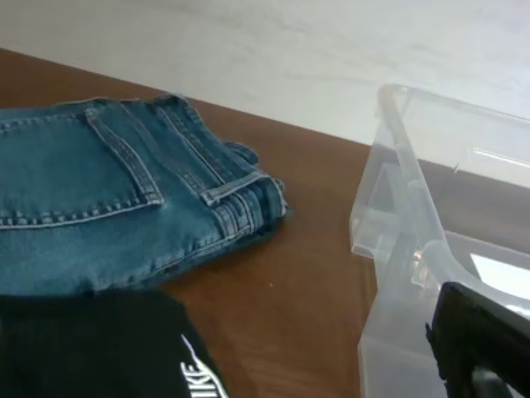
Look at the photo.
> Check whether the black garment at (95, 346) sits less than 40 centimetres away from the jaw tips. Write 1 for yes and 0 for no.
1
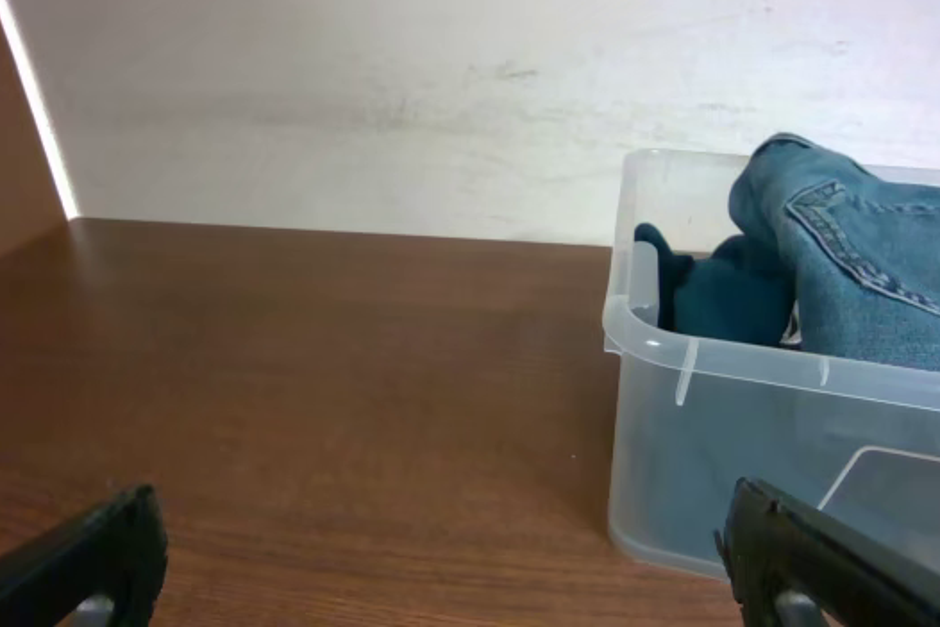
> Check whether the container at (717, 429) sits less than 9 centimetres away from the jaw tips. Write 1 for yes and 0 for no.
0
